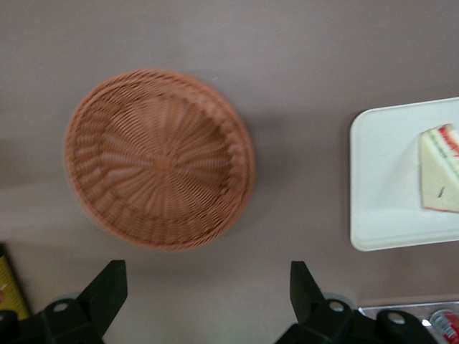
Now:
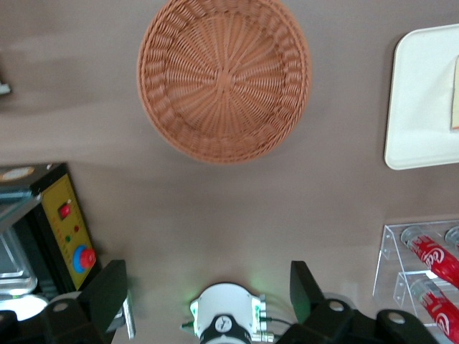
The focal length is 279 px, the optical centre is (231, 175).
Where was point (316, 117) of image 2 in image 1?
[271, 197]
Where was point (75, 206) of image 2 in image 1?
[13, 290]
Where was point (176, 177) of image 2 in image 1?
[123, 257]
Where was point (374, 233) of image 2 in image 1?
hidden
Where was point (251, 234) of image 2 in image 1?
[209, 316]
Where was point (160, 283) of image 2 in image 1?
out of view
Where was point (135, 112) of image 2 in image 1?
[74, 192]
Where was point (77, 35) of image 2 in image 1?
[9, 118]
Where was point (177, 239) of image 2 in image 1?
[129, 321]
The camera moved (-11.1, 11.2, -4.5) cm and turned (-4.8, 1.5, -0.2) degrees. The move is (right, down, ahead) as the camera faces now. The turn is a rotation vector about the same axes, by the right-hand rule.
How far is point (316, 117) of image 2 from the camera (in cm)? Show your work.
Same point in image 1: (271, 197)
Lens distortion: small
With the camera's turn undone = (271, 197) rotated by (4.8, -1.5, 0.2) degrees = (263, 174)
Parallax in y = 174 - 117 = 57 px
Pixels from centre = 174 - 175 = -1 px
Depth = (focal length · move down - pixels from centre · move ahead) / parallax = (279 · 11.2 - (-1) · (-4.5)) / 57 = (3124.8 - 4.5) / 57 = 3120.3 / 57 = 54.7 cm
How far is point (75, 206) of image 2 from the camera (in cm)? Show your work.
Same point in image 1: (13, 290)
Lens distortion: small
With the camera's turn undone = (13, 290) rotated by (4.8, -1.5, 0.2) degrees = (8, 265)
Parallax in x = 8 - 75 = -67 px
Pixels from centre = 8 - 231 = -223 px
Depth = (focal length · move right - pixels from centre · move ahead) / parallax = (279 · (-11.1) - (-223) · (-4.5)) / (-67) = (-3096.9 - 1003.5) / (-67) = -4100.4 / (-67) = 61.2 cm
